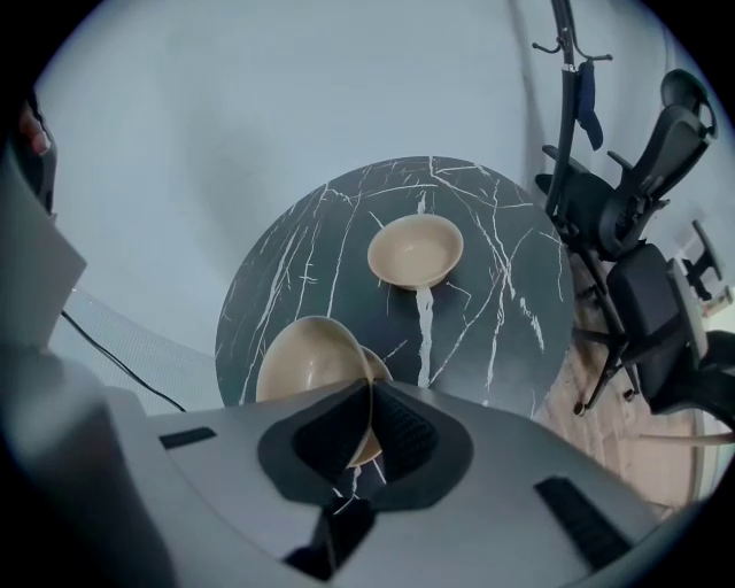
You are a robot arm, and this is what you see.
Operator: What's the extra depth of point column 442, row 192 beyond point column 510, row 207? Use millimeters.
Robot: 79 mm
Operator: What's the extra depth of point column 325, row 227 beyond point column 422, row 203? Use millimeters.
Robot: 82 mm
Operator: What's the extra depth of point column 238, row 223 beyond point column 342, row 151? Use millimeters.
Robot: 91 mm
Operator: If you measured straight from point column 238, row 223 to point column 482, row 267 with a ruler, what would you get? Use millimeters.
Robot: 839 mm
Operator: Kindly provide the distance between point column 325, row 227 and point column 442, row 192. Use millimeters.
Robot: 279 mm
